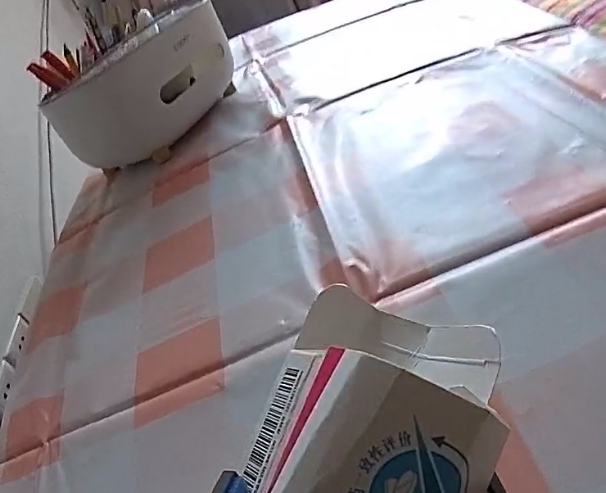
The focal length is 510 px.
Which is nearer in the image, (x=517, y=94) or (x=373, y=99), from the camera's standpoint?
(x=517, y=94)

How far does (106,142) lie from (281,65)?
0.228 metres

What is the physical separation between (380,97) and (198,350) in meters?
0.265

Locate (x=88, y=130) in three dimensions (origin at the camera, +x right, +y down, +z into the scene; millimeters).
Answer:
(-215, -124, 468)

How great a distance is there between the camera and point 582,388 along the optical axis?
6.50 inches

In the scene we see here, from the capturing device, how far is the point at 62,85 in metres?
0.464

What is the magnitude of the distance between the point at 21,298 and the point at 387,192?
24.14 inches

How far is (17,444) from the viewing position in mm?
270

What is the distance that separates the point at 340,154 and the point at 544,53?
8.45 inches

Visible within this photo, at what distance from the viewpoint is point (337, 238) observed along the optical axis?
0.948ft

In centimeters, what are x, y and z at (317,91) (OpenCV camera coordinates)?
(1.1, -15.2, 47.7)

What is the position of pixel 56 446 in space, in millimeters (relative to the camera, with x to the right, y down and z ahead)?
(-149, 109, 254)

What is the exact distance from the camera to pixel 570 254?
0.710ft

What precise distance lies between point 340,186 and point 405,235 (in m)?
0.076

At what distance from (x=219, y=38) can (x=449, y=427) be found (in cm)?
53.2

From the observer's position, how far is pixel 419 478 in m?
0.085

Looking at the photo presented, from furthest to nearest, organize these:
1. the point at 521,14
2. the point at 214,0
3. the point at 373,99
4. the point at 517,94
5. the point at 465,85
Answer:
the point at 214,0 → the point at 521,14 → the point at 373,99 → the point at 465,85 → the point at 517,94

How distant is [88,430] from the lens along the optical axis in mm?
253

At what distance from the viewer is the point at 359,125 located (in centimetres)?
38.7

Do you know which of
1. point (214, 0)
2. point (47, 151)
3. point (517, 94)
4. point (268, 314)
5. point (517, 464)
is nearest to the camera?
point (517, 464)

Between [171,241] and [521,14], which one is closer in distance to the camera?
[171,241]

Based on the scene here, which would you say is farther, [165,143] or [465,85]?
[165,143]

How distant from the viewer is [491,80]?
0.376 meters
